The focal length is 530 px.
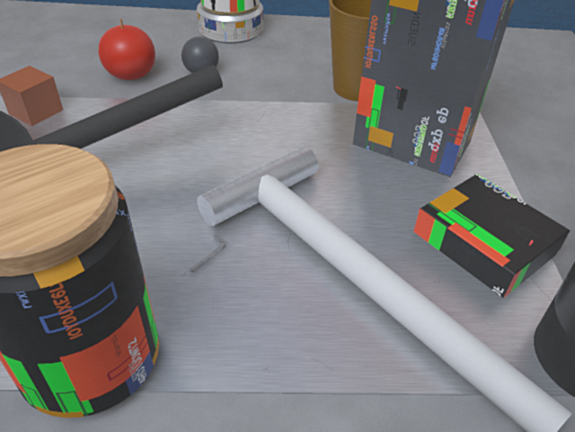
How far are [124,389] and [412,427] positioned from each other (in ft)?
0.565

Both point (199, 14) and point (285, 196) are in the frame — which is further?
point (199, 14)

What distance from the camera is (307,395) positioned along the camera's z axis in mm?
333

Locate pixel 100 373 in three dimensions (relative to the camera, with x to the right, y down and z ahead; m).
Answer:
(-0.102, 0.086, 0.291)

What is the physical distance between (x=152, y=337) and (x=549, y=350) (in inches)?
9.83

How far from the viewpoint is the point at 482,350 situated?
32.8 centimetres

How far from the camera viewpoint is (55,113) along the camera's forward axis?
55.2cm

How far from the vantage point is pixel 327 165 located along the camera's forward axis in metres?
0.501

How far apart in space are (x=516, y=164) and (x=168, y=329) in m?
0.359

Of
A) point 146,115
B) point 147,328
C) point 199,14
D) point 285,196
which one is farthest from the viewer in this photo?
point 199,14

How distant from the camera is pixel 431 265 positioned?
1.352 ft

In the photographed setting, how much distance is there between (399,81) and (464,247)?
15.5 cm

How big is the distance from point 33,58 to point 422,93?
1.532 ft

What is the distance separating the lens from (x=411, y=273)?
1.332ft

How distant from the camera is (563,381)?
0.335 m

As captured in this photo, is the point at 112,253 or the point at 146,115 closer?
the point at 112,253

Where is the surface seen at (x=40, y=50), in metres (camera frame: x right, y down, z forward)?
(-0.303, -0.203, 0.658)

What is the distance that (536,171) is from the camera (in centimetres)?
50.6

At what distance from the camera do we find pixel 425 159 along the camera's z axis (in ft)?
1.620

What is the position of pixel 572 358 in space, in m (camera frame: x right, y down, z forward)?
(0.172, 0.086, 0.322)

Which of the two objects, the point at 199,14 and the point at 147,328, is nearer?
the point at 147,328

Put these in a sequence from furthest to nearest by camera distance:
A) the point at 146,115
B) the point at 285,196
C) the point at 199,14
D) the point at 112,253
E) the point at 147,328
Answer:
1. the point at 199,14
2. the point at 146,115
3. the point at 285,196
4. the point at 147,328
5. the point at 112,253

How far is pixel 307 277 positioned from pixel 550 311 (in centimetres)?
16.4
